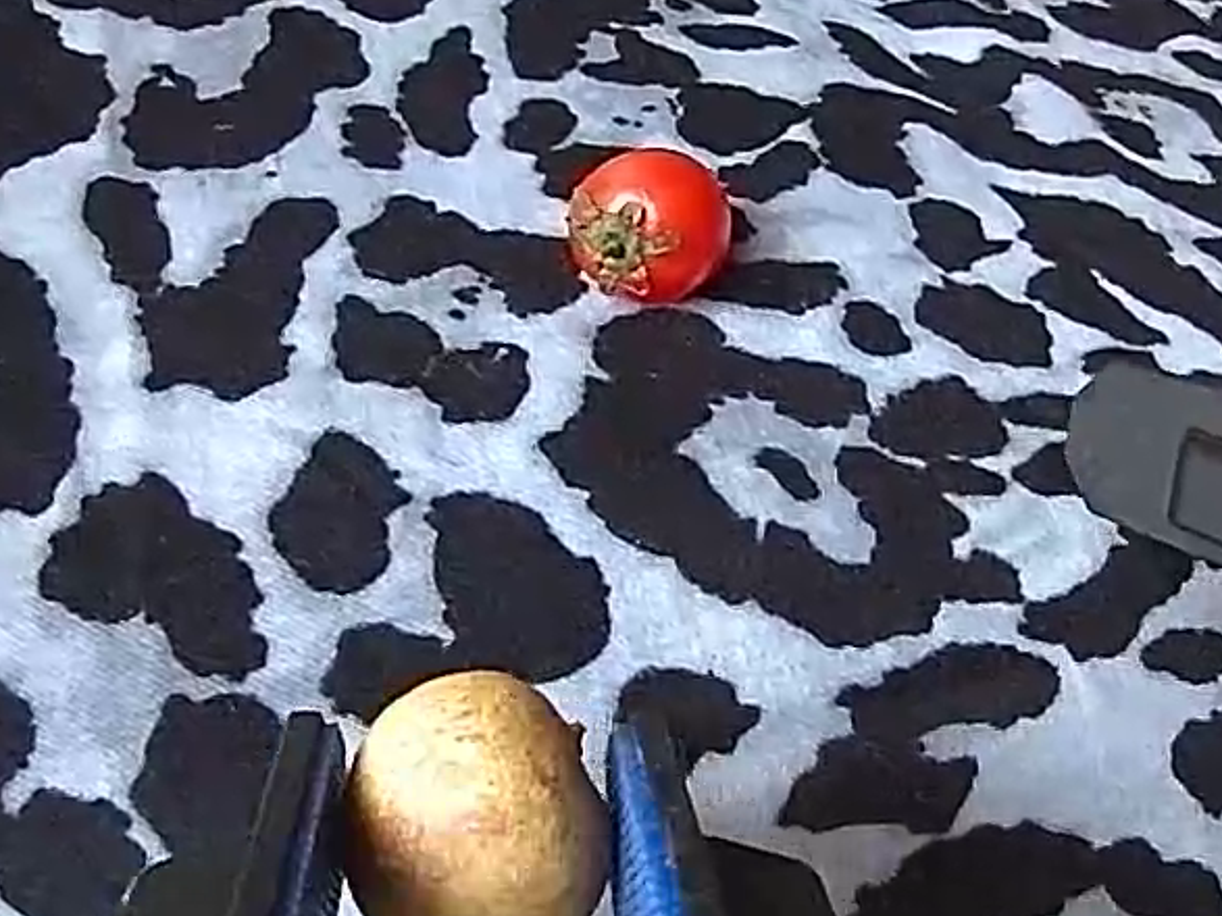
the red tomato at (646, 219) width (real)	27 mm.
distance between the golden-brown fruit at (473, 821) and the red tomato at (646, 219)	124 mm.
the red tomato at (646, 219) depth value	206 mm.
